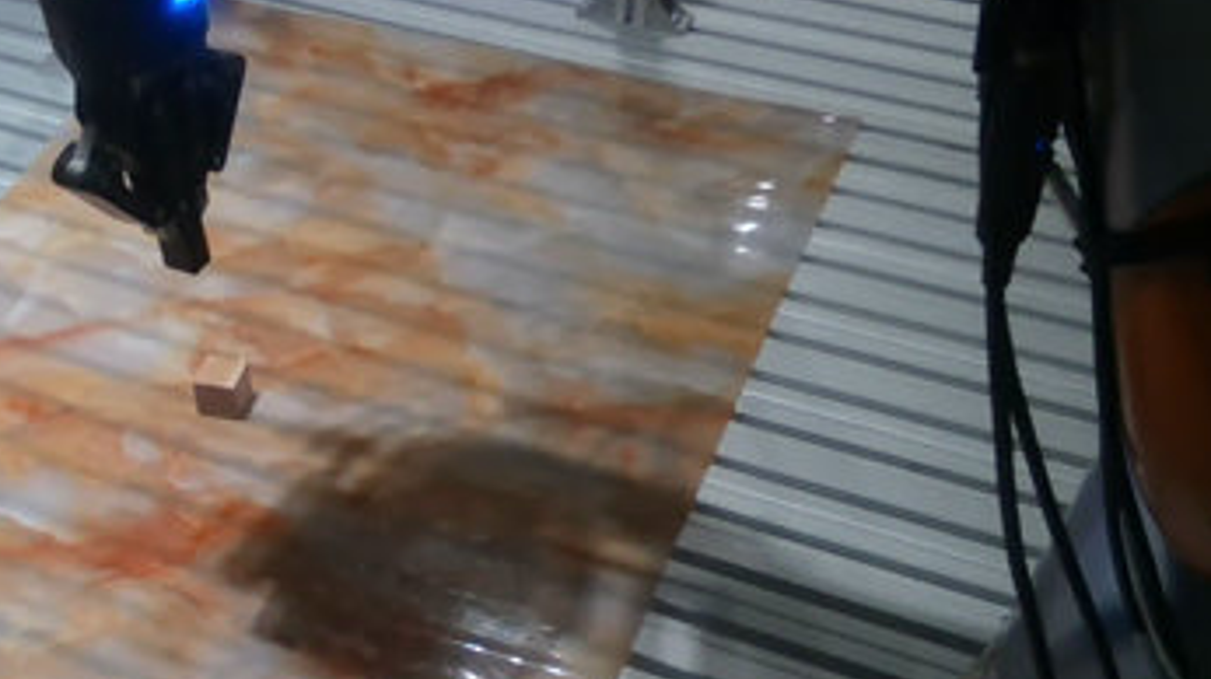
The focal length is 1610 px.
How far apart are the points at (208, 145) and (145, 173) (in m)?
0.037
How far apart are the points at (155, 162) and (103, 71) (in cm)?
6.0
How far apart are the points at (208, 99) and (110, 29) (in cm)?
10.6
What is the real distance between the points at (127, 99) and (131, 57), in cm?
2.9
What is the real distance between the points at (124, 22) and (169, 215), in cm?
11.1
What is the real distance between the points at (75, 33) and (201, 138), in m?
0.093
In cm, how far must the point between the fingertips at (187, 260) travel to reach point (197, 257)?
0.6
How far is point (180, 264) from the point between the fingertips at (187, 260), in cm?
1.7
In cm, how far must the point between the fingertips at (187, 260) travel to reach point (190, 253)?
1.9
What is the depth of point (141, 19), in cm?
70.7
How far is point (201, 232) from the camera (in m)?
0.826
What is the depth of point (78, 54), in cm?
72.3
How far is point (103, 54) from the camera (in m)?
0.717
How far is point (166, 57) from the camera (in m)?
0.724
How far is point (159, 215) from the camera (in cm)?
79.0
